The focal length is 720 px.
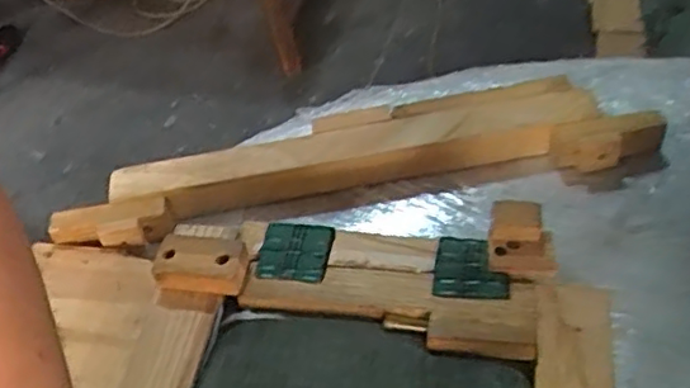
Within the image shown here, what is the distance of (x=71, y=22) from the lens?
207.7 centimetres

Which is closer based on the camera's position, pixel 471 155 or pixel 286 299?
pixel 286 299

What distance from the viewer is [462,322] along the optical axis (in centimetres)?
44.5

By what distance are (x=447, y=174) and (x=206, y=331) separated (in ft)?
0.81

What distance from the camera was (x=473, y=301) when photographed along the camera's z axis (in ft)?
1.50

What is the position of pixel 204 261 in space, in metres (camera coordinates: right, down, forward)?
(-0.090, 0.044, 0.466)

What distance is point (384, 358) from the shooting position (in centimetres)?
43.4

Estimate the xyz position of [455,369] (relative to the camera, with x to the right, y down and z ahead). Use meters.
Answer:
(0.066, 0.104, 0.429)

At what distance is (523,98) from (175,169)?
0.964ft

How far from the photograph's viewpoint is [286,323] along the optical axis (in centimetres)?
45.7

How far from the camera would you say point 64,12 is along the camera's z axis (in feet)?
6.93

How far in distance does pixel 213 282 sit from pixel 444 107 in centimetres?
26.1

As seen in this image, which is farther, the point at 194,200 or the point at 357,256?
the point at 194,200

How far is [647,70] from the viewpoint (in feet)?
2.19

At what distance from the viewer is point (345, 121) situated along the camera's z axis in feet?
2.03

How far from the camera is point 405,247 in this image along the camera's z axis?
0.49m

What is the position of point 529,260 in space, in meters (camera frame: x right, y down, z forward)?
(0.119, 0.043, 0.468)

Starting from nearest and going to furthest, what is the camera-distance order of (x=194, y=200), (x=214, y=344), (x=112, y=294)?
(x=214, y=344) → (x=112, y=294) → (x=194, y=200)

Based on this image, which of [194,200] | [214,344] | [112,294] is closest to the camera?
[214,344]

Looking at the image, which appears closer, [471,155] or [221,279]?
[221,279]

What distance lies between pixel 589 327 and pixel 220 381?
0.736ft

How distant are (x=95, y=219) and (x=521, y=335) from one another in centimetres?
33.9

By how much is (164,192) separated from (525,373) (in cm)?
30.9
